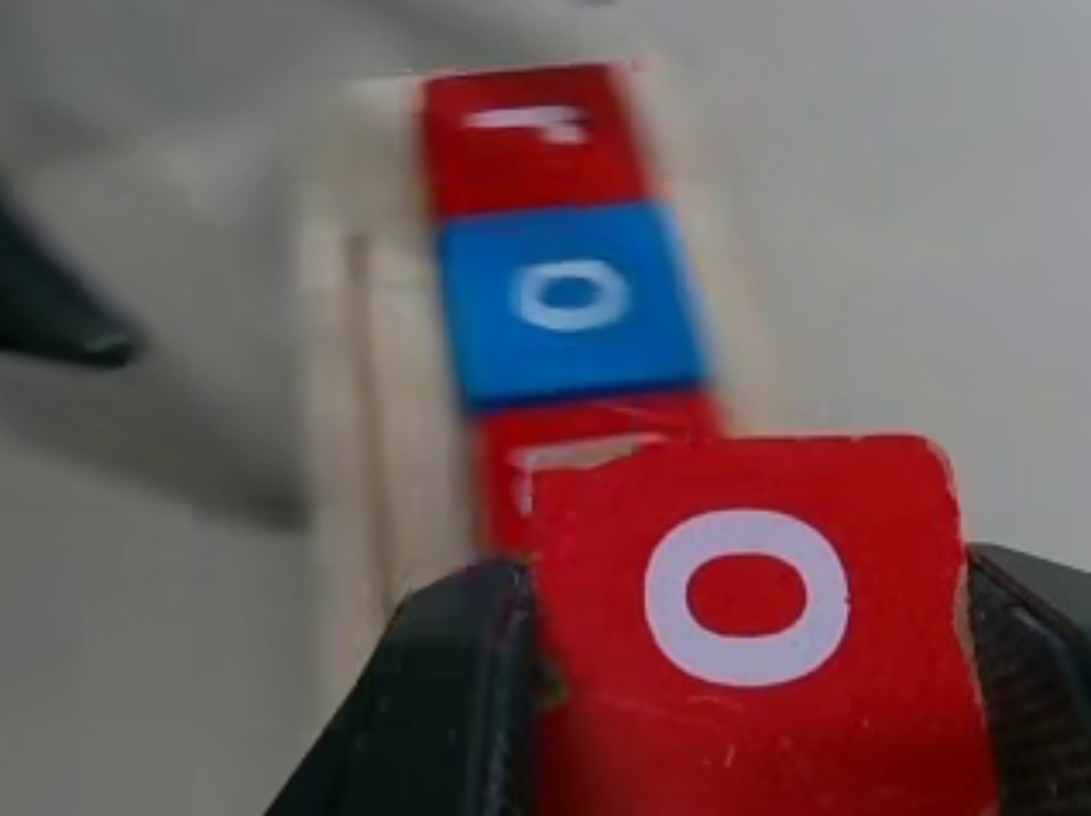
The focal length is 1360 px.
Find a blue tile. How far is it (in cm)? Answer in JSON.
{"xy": [567, 303], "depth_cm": 17.5}
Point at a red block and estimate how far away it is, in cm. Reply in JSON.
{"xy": [763, 714], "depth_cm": 8.8}
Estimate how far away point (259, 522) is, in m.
0.165
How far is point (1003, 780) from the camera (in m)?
0.087
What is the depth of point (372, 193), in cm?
19.3
